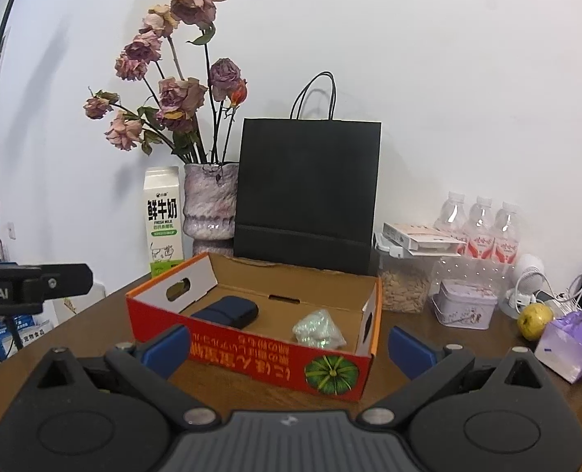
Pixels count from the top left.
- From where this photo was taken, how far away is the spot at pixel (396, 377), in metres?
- Around 0.340 m.
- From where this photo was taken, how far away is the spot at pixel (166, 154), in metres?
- Around 0.695 m.
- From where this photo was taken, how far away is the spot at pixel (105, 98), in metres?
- Around 0.508 m.
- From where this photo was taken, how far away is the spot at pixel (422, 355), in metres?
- Around 0.094 m.
